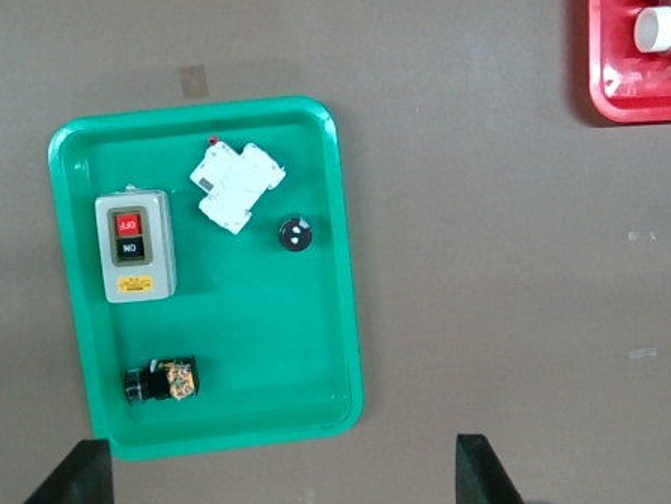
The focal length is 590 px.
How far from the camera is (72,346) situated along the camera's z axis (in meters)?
0.578

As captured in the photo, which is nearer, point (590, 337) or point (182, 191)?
point (182, 191)

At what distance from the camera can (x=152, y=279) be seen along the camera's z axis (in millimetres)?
520

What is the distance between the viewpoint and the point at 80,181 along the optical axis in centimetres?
53.7

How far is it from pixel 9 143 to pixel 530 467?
0.627 meters

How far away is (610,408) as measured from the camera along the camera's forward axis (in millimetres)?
639

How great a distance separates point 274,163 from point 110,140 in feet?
0.523

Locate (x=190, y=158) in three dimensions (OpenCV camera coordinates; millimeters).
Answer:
(-139, -90, 553)

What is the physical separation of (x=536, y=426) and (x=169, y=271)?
0.418 m

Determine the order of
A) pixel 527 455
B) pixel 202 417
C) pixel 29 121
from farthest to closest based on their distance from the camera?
pixel 527 455
pixel 202 417
pixel 29 121

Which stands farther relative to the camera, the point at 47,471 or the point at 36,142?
the point at 47,471

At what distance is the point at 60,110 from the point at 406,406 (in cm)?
45.3

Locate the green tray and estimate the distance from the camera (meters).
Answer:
(274, 343), 0.593 meters

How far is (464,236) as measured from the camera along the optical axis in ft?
1.946

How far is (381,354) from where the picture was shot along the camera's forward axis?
606mm

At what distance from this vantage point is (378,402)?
616 mm

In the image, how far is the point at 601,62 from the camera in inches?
22.17

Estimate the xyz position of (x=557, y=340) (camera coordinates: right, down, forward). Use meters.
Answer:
(0.233, 0.093, 0.621)
